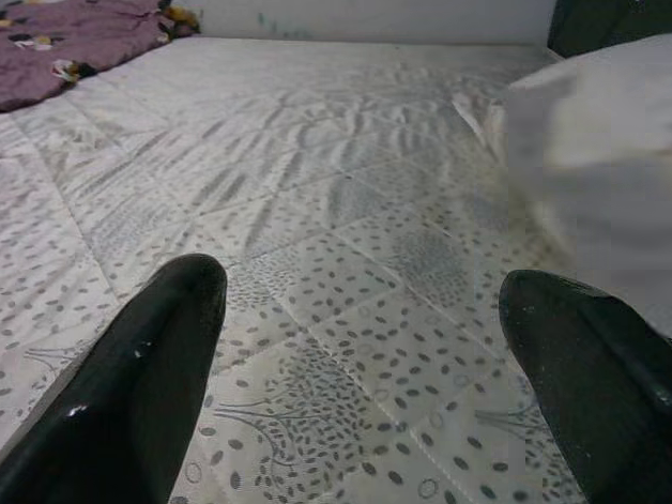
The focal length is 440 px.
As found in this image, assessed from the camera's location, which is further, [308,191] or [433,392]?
[308,191]

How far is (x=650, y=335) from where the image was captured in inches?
2.58

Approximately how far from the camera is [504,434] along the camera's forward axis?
26.0 centimetres

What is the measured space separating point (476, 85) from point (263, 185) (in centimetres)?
61.9

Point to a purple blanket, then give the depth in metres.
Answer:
[59, 48], 1.091 metres

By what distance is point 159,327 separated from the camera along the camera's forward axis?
0.069m

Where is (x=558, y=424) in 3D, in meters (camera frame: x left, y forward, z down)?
(-0.041, 0.079, 0.032)

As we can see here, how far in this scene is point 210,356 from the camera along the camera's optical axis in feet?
0.315

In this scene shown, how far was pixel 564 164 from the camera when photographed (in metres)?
0.394

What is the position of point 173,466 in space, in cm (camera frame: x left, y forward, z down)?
(2.8, 7.6, 3.7)

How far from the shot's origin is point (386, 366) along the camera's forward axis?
11.88 inches

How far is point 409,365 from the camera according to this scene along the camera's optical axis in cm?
30.3

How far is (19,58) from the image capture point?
3.320 feet

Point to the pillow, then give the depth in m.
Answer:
[595,156], 0.354 m

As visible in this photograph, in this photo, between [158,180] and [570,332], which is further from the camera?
[158,180]

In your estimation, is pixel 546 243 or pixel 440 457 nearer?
pixel 440 457

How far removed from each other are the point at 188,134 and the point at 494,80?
66.7cm

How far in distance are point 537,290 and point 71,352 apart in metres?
0.329

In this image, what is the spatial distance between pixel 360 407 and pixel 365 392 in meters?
0.012
